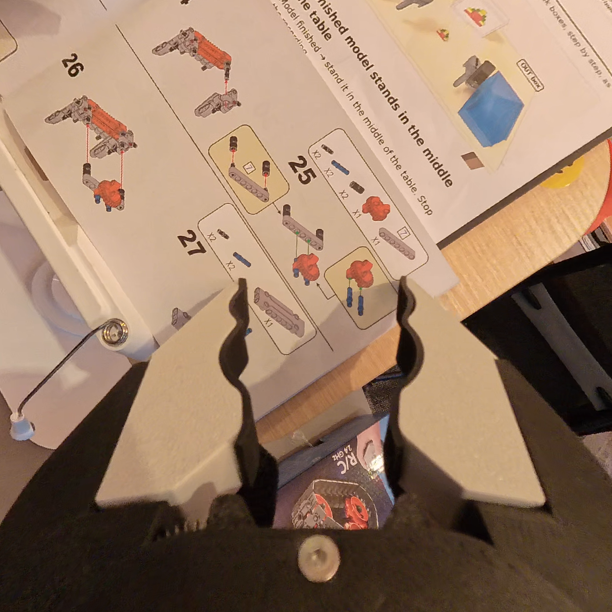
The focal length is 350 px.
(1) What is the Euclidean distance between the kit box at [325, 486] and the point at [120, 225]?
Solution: about 24.5 cm
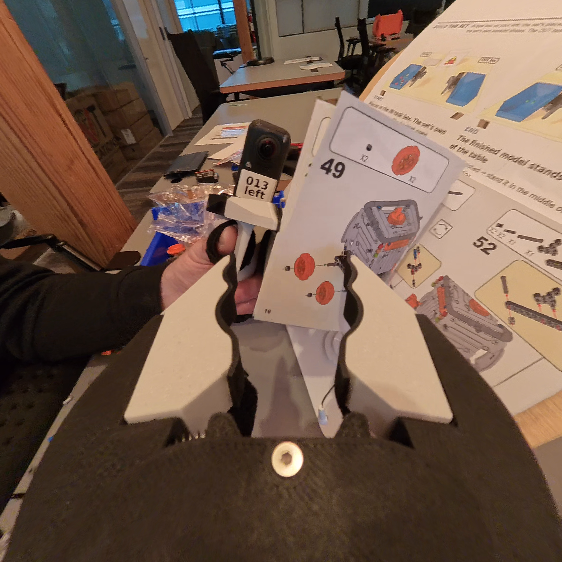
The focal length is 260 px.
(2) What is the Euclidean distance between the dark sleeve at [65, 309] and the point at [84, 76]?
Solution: about 397.9 cm
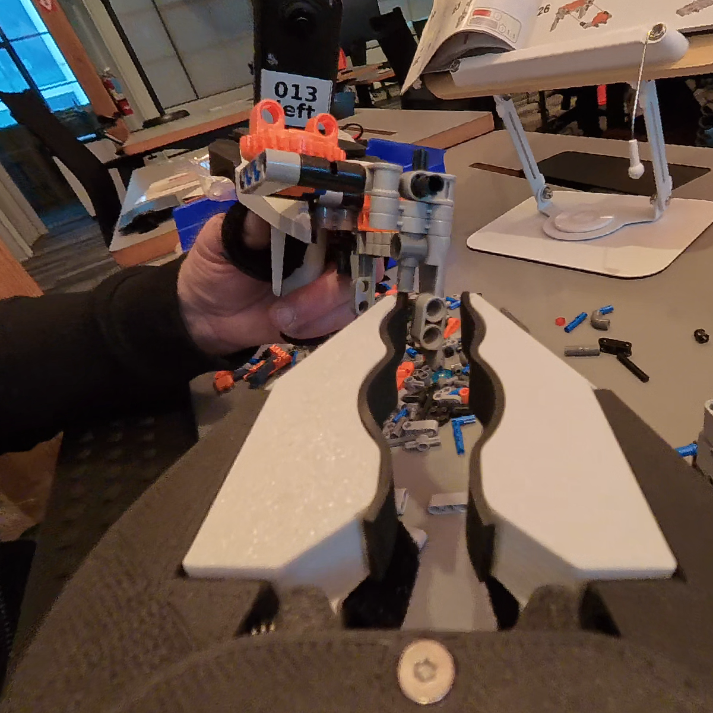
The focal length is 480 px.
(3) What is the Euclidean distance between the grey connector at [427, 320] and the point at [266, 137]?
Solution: about 6.9 cm
